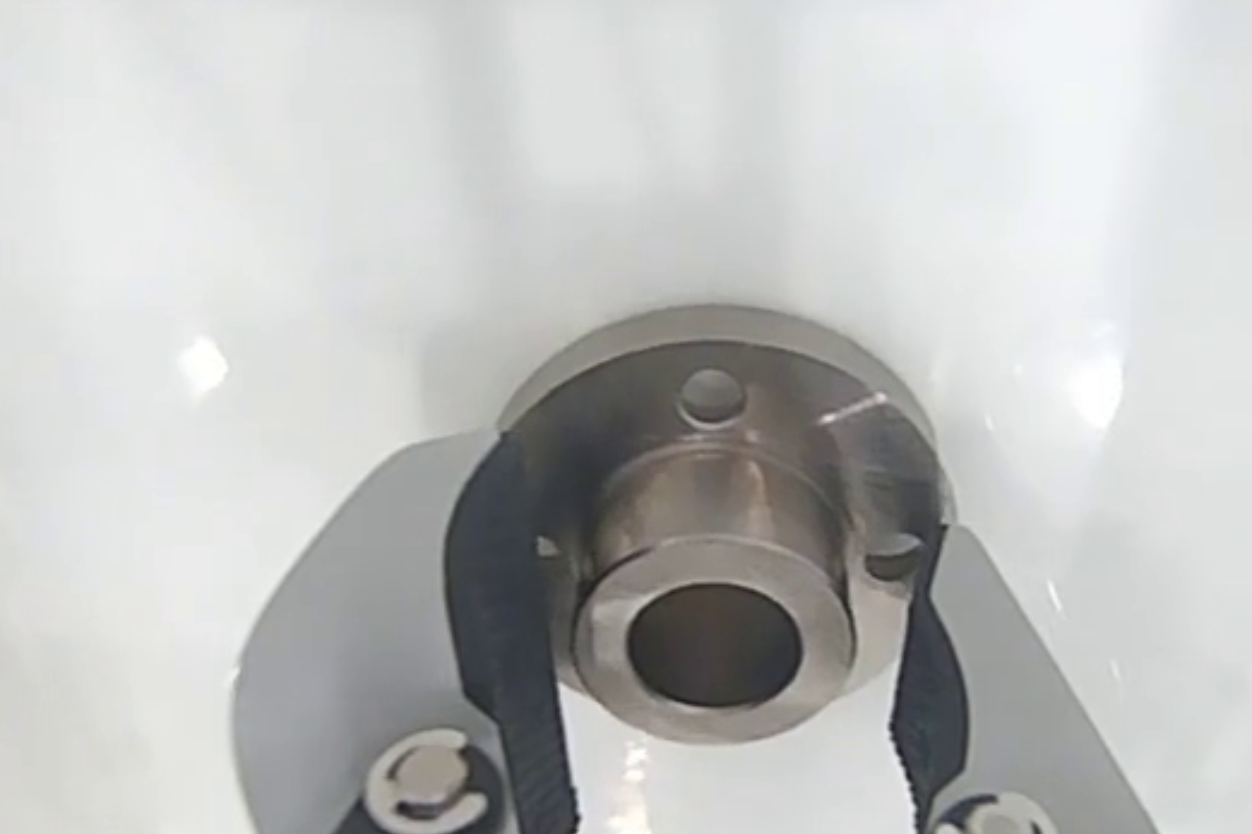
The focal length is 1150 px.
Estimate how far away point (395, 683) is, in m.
0.098
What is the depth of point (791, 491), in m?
0.125
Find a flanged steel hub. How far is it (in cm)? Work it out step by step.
Pixel: (724, 628)
Edges: (690, 310), (788, 729)
Apparent span = sqrt((788 - 690)^2 + (729 - 310)^2) = 430 px
Physical span: about 5.0 cm
Depth = focal length * physical span / apparent span = 1150 * 5.0 / 430 = 13.4 cm
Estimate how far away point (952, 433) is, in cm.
13.2
